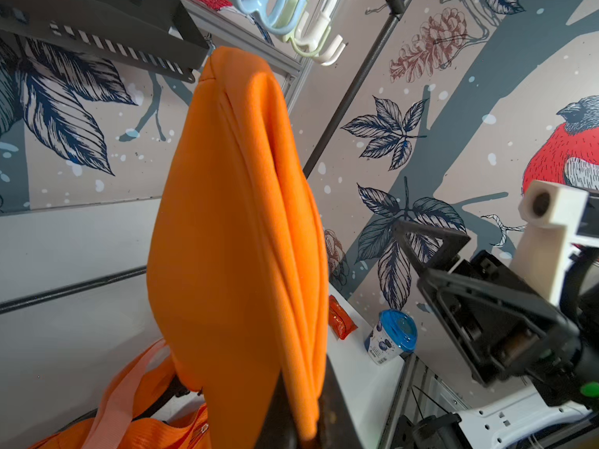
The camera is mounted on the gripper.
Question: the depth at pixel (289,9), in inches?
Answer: 9.2 in

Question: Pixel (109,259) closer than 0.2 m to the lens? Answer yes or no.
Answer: no

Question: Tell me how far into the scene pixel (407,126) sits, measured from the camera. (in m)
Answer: 0.620 m

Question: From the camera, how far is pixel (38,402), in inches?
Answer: 12.8 in

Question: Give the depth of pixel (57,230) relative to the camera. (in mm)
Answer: 491 mm

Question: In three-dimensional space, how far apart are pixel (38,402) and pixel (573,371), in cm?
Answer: 55.1 cm

